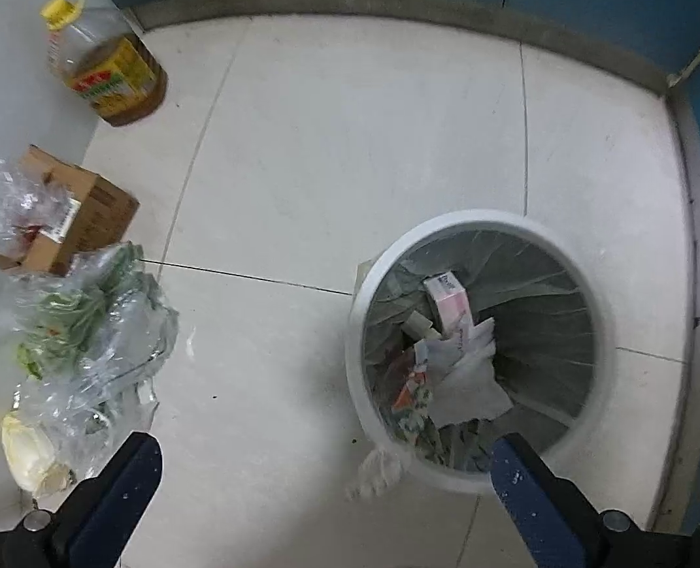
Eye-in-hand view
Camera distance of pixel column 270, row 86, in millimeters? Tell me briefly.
Looking through the camera, pixel column 270, row 86 is about 690 mm away.
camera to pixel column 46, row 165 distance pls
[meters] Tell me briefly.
Relative to the camera, pixel column 46, row 165 sits at a depth of 0.515 m.
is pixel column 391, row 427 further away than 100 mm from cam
yep
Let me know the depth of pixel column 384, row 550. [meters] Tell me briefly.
From where the picture was taken, pixel column 384, row 550 is about 0.515 m away.
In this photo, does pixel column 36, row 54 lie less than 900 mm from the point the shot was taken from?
yep
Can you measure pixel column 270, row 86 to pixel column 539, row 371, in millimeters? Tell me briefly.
Between pixel column 270, row 86 and pixel column 539, row 371, the distance is 661 mm.
